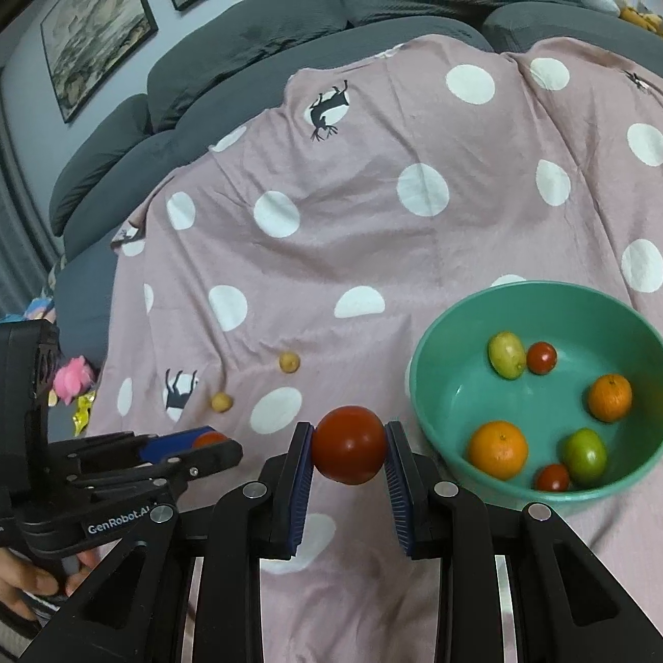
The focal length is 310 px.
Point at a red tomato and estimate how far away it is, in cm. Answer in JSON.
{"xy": [349, 445], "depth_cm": 10.6}
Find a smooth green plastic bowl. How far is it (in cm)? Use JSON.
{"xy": [598, 337], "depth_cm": 21.7}
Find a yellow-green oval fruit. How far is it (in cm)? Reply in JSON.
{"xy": [504, 348], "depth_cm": 25.9}
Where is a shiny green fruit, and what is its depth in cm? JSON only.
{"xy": [584, 450], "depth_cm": 16.5}
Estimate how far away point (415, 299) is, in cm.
40.8
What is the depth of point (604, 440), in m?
0.18
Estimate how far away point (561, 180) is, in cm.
31.9
